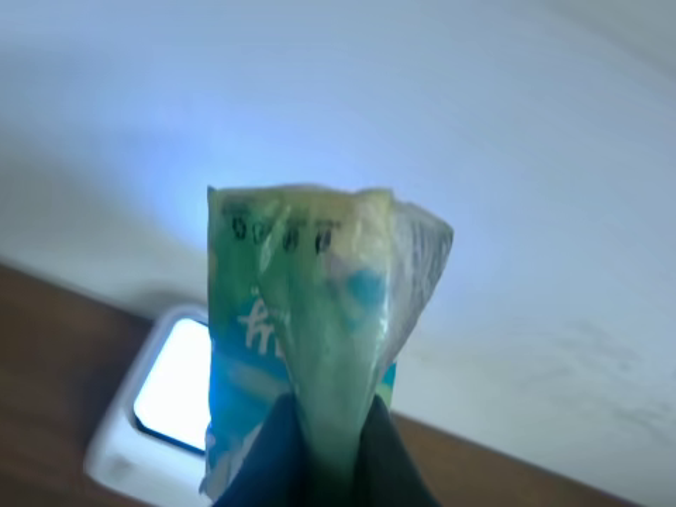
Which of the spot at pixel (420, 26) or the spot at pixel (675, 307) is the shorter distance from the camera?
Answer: the spot at pixel (420, 26)
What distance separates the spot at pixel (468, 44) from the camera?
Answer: 0.220 m
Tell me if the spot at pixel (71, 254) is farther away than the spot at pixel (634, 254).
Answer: yes
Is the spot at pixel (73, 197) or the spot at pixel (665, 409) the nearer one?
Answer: the spot at pixel (73, 197)
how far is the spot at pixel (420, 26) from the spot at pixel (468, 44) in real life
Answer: 0.025 m
